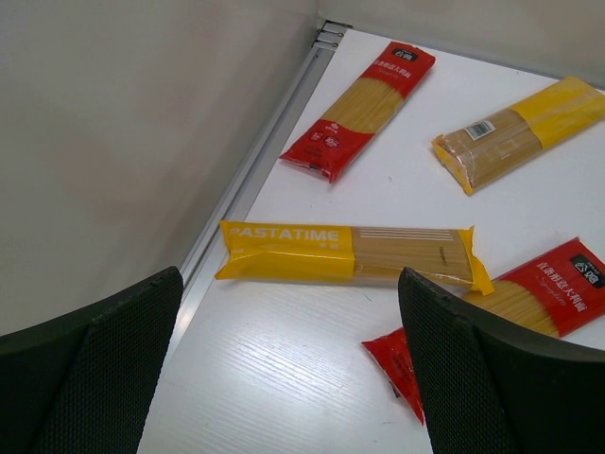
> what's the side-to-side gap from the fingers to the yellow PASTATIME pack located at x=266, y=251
1.4 inches to the left, more or less.
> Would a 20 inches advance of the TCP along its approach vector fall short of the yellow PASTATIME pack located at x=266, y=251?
Nope
